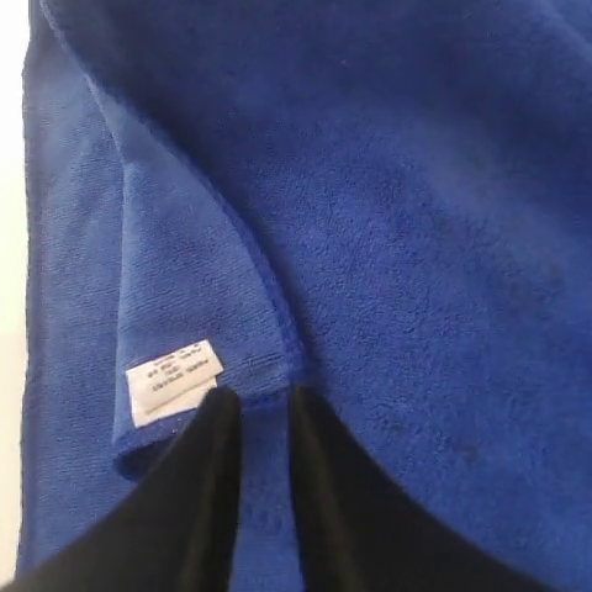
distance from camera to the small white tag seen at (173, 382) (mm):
177
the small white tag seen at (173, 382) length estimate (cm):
3
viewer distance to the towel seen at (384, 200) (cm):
18
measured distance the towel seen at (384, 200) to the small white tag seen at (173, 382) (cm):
8
